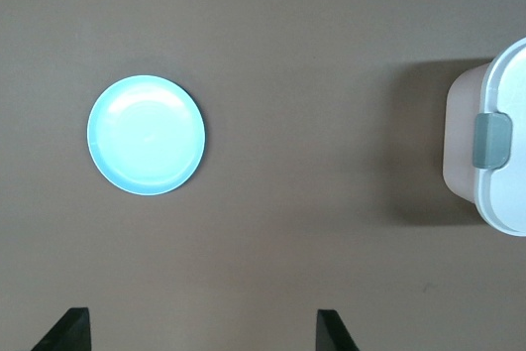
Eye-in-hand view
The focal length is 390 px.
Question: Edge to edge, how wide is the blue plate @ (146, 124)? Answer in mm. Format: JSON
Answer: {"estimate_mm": 183}

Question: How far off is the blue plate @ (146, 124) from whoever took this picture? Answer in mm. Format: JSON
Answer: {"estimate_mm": 601}

